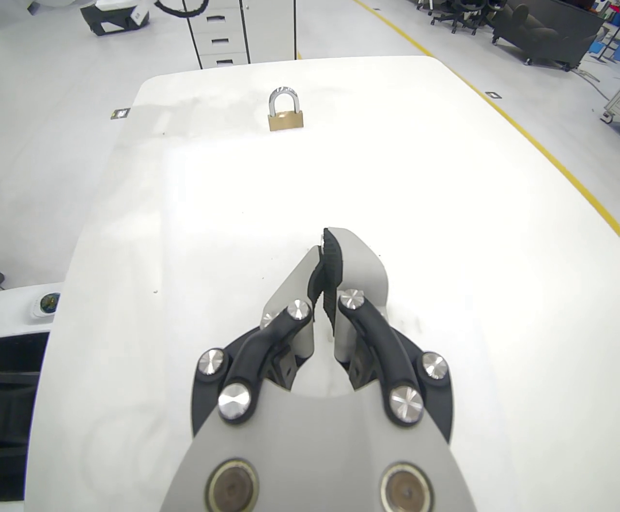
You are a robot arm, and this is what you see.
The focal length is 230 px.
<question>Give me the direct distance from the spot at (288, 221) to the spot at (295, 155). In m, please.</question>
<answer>0.108 metres</answer>
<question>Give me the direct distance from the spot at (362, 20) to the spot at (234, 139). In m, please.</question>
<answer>3.909 metres</answer>
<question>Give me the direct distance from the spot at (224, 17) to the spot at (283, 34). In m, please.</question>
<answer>0.432 metres</answer>
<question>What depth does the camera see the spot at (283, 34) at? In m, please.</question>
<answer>1.646 metres</answer>
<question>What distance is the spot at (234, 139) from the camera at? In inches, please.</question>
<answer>12.4 inches</answer>
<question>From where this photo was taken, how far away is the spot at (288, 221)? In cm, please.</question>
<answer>23.8 centimetres</answer>
